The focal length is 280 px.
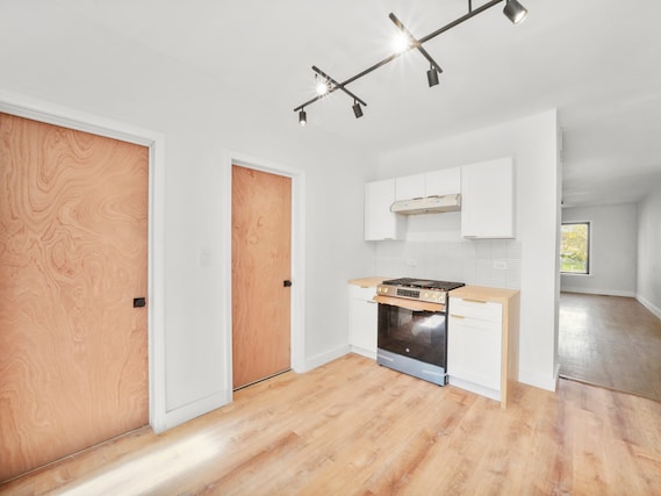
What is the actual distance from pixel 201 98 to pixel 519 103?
2840mm

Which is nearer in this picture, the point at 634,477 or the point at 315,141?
the point at 634,477

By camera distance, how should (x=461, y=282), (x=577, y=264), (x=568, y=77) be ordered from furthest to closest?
1. (x=577, y=264)
2. (x=461, y=282)
3. (x=568, y=77)

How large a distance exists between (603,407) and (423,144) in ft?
10.7

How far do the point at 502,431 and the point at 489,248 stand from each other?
1751 millimetres

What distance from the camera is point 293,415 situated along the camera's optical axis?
7.61 ft

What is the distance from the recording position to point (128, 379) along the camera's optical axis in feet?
6.97

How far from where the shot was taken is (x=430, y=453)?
186cm

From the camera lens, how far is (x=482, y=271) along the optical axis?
10.1ft

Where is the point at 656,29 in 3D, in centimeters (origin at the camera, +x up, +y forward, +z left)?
(135, 163, -202)

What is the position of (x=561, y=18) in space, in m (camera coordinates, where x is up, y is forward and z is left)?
(1.36, 1.60, -1.37)

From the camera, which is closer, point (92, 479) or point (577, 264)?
point (92, 479)

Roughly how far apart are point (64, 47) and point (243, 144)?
1192 millimetres

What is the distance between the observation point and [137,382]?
2.16m

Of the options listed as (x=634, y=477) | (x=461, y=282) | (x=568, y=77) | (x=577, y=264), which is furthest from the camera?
(x=577, y=264)

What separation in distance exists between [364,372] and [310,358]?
23.9 inches

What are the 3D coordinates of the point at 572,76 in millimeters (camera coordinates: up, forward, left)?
(1362, 2130, -1917)

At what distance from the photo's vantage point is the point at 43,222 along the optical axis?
1.80 meters

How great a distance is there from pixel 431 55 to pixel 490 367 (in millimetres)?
2597

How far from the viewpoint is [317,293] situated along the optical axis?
3236mm

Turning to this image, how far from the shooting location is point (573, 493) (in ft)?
4.98

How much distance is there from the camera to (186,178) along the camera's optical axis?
226cm
